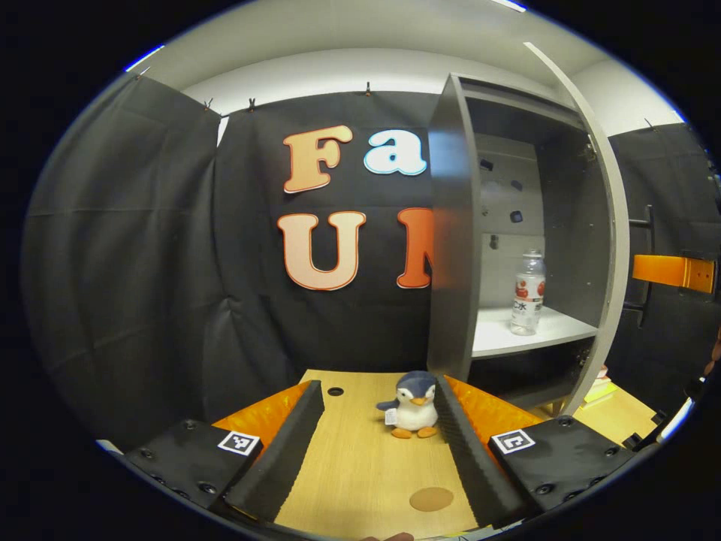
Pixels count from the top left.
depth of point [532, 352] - 61 centimetres
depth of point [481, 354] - 37 centimetres
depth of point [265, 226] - 90 centimetres
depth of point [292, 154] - 85 centimetres
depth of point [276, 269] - 92 centimetres
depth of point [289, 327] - 92 centimetres
